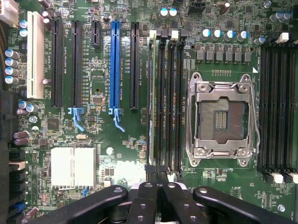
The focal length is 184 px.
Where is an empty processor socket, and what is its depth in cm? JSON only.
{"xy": [222, 120], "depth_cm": 20.3}
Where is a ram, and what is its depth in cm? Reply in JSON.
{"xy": [151, 93], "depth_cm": 20.0}
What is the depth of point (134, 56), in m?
0.197
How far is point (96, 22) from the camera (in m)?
0.190
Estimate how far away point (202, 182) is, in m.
0.206
